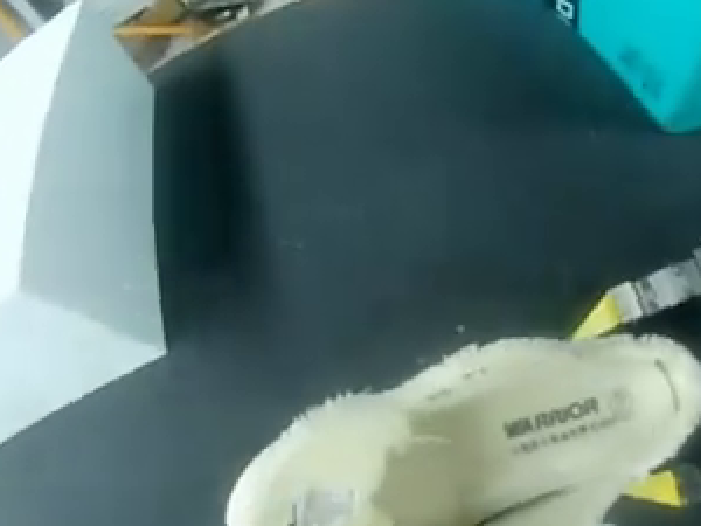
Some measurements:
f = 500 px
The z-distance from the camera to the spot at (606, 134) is 32.2 cm.
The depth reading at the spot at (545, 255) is 29.3 cm.
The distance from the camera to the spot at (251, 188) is 36.8 cm.
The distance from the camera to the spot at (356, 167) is 35.3 cm.
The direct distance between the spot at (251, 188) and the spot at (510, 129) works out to 19.3 cm.
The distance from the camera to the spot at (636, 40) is 29.5 cm.
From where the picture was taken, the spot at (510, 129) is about 33.9 cm away.
